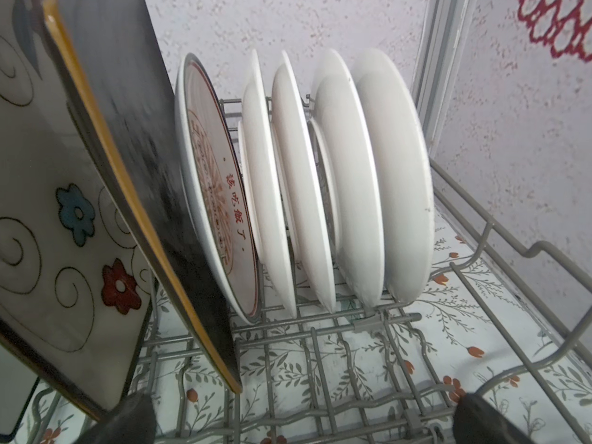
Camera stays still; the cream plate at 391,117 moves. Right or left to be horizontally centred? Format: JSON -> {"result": "left"}
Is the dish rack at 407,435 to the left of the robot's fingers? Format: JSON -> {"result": false}
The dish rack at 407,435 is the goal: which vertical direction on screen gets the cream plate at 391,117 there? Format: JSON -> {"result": "down"}
